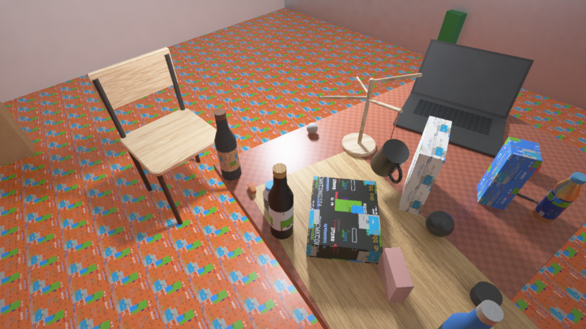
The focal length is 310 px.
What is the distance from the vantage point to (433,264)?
738 mm

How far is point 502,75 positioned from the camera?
3.695 feet

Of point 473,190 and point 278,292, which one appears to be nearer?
point 473,190

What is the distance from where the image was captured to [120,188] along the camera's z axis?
2.061m

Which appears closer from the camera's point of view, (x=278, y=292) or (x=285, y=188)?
(x=285, y=188)

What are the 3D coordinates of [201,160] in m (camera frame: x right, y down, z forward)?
(-0.671, -0.026, 2.256)

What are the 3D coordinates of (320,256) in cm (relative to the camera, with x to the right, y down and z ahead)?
(6.6, 22.5, 74.4)

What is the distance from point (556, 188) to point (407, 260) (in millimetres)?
423

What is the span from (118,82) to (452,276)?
5.469 feet

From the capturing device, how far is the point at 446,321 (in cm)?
52.4

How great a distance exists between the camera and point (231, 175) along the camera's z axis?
0.916 metres

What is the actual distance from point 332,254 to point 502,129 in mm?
821

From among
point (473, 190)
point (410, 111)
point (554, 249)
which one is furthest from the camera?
point (410, 111)

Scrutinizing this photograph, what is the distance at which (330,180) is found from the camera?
2.786 ft

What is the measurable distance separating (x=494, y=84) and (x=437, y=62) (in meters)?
0.219

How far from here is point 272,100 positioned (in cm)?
283.2

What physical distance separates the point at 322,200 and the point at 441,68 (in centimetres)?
80.3

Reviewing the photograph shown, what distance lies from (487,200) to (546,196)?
0.438 ft

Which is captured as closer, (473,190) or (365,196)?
(365,196)

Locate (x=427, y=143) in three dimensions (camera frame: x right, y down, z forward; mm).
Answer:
(321, -49, 732)

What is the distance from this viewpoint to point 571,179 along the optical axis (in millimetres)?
739

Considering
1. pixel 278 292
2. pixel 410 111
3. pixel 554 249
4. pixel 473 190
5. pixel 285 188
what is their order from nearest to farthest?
pixel 285 188, pixel 554 249, pixel 473 190, pixel 410 111, pixel 278 292

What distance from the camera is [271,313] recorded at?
149.5cm
